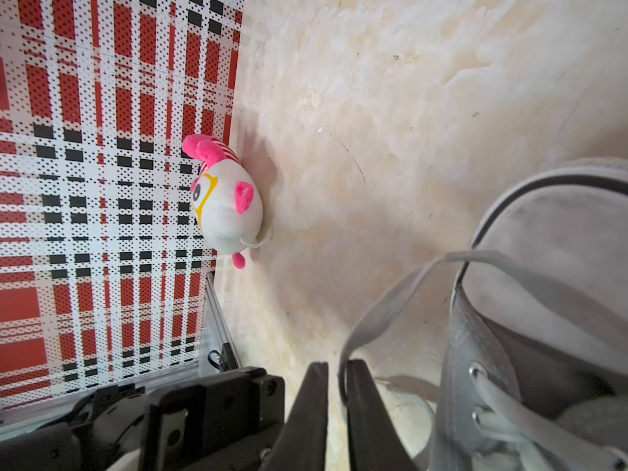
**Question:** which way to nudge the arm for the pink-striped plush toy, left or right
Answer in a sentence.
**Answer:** Compared with the jaws, the pink-striped plush toy is off to the left.

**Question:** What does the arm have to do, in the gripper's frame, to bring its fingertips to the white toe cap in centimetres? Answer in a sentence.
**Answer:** For the tool tip to get to the white toe cap, move it 7.6 centimetres right, 4.9 centimetres up and 0.8 centimetres forward.

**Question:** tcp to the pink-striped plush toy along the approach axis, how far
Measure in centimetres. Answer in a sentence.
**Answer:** Measured along the approach axis, the fingertips are short of the pink-striped plush toy by 24.5 centimetres.

